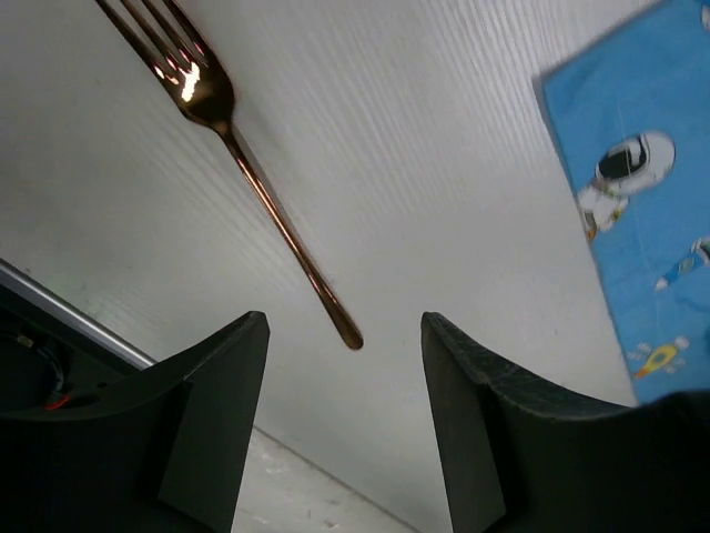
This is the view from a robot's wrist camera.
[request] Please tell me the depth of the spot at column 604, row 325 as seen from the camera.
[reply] The spot at column 604, row 325 sits about 29.6 cm away.
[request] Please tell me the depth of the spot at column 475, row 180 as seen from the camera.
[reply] The spot at column 475, row 180 sits about 20.8 cm away.
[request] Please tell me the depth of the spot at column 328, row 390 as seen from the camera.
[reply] The spot at column 328, row 390 sits about 29.7 cm away.
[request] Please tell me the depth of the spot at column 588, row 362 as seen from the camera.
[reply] The spot at column 588, row 362 sits about 32.2 cm away.
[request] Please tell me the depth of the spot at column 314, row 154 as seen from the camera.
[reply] The spot at column 314, row 154 sits about 18.8 cm away.
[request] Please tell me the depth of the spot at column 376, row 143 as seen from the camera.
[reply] The spot at column 376, row 143 sits about 18.9 cm away.
